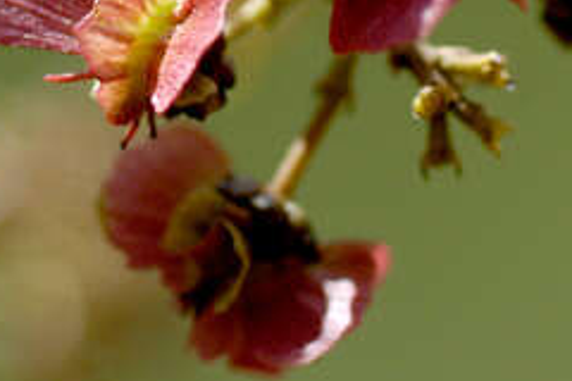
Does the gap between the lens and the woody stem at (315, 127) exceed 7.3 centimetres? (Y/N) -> Y
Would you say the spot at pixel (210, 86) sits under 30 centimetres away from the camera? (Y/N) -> Y
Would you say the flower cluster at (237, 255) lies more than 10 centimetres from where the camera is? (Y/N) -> Y
